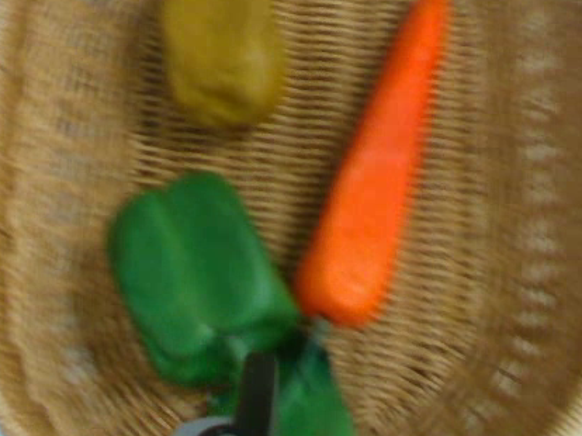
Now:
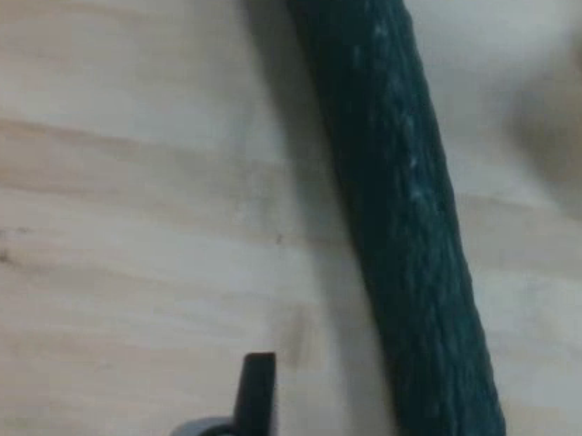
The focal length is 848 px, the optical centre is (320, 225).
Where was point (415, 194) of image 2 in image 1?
out of view
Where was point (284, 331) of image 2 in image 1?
out of view
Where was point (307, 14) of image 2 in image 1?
out of view
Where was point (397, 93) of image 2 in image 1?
out of view
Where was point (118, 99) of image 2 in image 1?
out of view
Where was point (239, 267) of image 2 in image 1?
out of view
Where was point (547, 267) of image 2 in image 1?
out of view
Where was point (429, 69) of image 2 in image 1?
out of view
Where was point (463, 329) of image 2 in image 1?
out of view
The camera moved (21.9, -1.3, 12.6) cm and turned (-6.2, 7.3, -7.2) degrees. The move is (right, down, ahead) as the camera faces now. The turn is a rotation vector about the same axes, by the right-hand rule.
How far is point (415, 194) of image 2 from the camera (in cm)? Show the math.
Same point in image 1: out of view, so can't triangulate
Depth by eye ≈ 28.1 cm
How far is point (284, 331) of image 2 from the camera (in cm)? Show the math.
Same point in image 1: out of view, so can't triangulate
Depth by eye ≈ 30.4 cm
